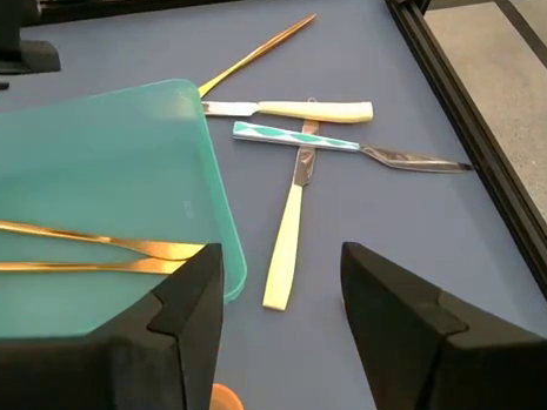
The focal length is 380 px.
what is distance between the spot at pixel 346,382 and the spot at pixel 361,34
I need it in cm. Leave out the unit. 37
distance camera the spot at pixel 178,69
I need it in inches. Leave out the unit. 16
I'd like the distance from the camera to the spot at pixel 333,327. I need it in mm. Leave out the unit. 297
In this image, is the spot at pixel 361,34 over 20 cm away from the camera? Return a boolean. True
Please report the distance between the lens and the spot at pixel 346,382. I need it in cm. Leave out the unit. 28
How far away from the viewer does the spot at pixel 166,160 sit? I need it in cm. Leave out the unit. 35
